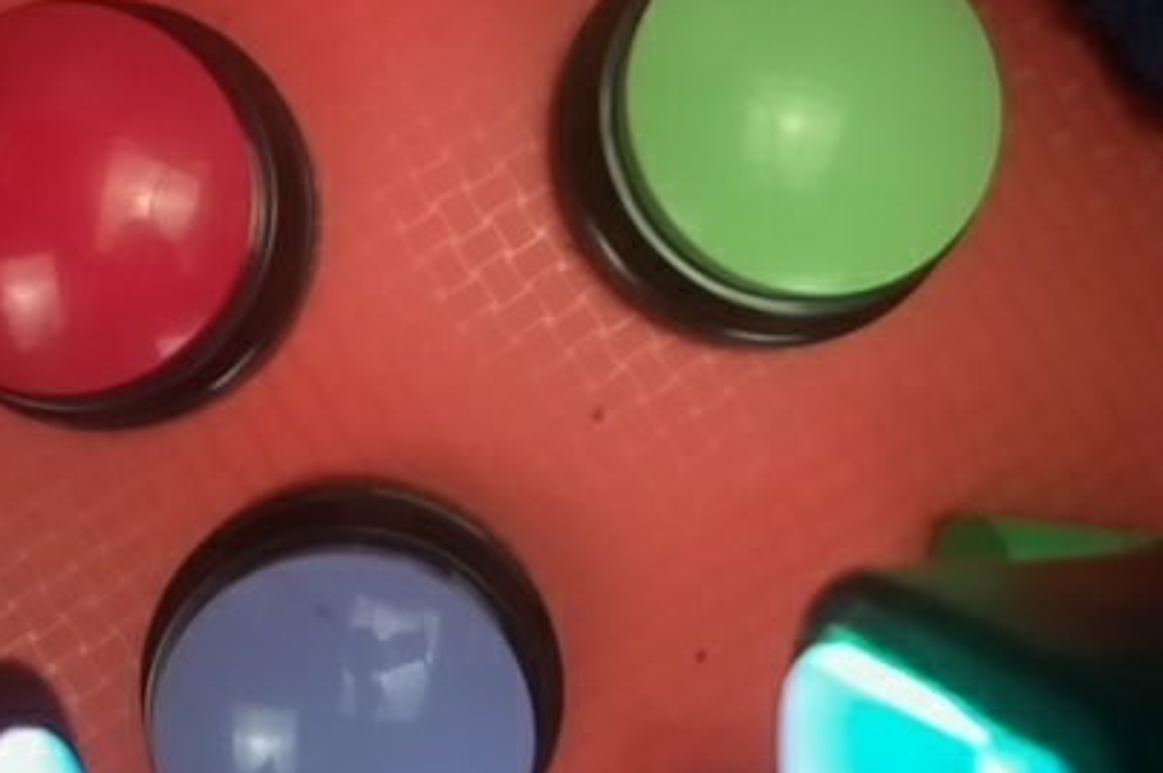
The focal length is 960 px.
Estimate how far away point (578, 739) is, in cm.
20.5
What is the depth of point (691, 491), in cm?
20.3
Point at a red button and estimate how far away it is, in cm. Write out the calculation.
Pixel: (67, 162)
Opposite edges: (67, 4), (67, 396)
Span in the image = 396 - 4 = 392 px
True span ≈ 6.9 cm
Distance from the camera = focal length × true span / span in the image = 960 × 6.9 / 392 = 16.9 cm
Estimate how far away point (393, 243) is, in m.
0.199
